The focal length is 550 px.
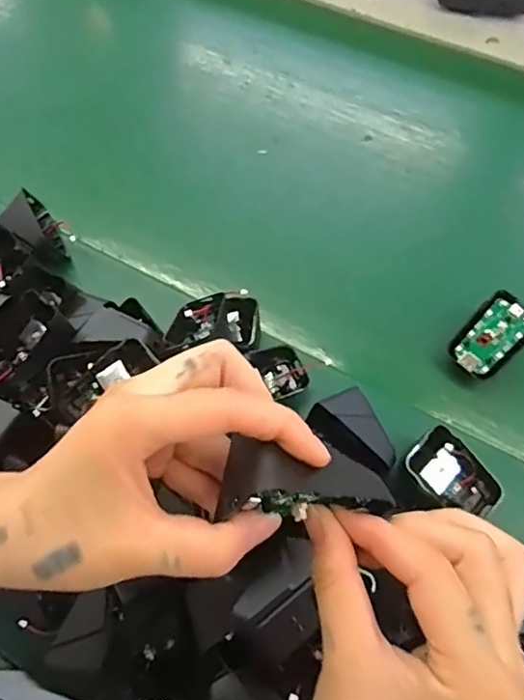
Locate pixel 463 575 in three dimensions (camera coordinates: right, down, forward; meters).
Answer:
(0.076, 0.085, 0.213)

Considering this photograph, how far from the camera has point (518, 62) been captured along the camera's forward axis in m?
0.593

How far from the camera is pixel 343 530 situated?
0.224 m

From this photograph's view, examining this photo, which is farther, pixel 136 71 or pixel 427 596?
pixel 136 71

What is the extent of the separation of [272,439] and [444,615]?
3.34 inches

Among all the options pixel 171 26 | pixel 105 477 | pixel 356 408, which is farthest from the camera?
pixel 171 26

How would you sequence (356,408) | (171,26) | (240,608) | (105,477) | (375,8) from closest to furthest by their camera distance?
(105,477), (240,608), (356,408), (375,8), (171,26)

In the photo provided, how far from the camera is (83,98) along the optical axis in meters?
0.773

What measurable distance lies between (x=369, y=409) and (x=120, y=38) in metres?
0.627

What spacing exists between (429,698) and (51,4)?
86.9 centimetres

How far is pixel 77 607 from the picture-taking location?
0.363m

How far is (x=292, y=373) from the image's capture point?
438 millimetres

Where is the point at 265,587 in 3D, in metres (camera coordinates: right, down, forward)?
(0.002, 0.134, 0.317)

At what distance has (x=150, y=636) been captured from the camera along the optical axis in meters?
0.378

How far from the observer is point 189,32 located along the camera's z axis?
70.9cm

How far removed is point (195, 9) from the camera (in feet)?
2.274

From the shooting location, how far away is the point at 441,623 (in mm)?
198

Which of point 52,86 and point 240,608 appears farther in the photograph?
point 52,86

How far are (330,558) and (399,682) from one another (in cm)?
4.6

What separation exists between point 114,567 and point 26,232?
1.125ft

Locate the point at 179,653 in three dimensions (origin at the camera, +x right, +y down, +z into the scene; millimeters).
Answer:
(-56, 202, 376)

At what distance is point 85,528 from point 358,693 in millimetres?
116

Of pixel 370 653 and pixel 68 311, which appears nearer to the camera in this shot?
pixel 370 653
